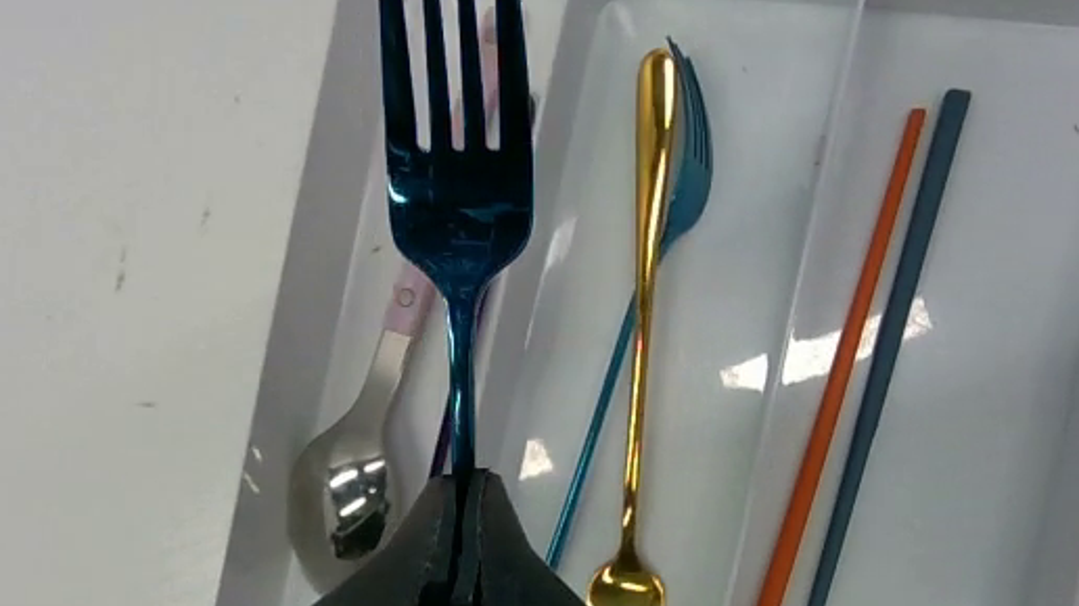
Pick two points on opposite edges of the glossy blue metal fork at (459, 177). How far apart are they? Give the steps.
Real size ≈ 2.3 cm
Endpoints: (388, 181), (532, 174)
Size in pixels = sqrt((532 - 388)^2 + (181 - 174)^2) = 144 px
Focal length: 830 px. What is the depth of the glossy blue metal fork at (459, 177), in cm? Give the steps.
Depth = focal length * real size / size in pixels = 830 * 2.3 / 144 = 13.3 cm
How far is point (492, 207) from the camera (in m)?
0.132
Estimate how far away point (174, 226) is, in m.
0.313
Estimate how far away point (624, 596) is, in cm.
25.2
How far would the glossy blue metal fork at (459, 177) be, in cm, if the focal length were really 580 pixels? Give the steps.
Depth = focal length * real size / size in pixels = 580 * 2.3 / 144 = 9.3 cm
